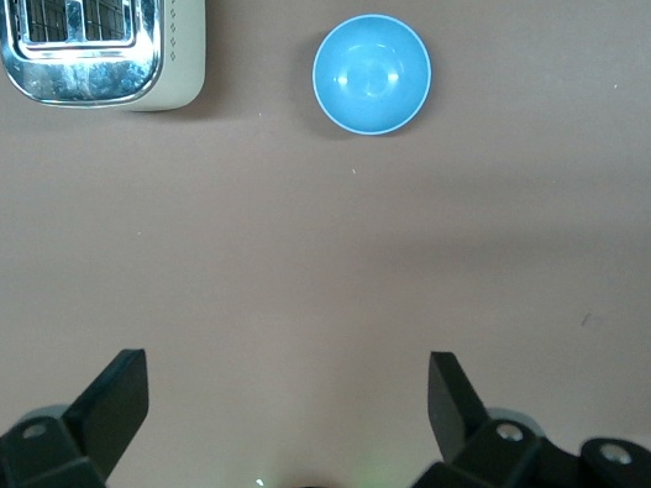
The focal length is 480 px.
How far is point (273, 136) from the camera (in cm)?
61.6
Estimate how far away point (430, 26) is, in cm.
59.1
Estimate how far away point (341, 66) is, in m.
0.581
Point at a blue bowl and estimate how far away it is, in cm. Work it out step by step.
Location: (372, 67)
Edge pixels: (371, 15), (371, 134)
Size in pixels = 134 - 15 = 119 px
Actual size ~ 13.5 cm
Distance = focal length * actual size / size in pixels = 480 * 13.5 / 119 = 54.5 cm
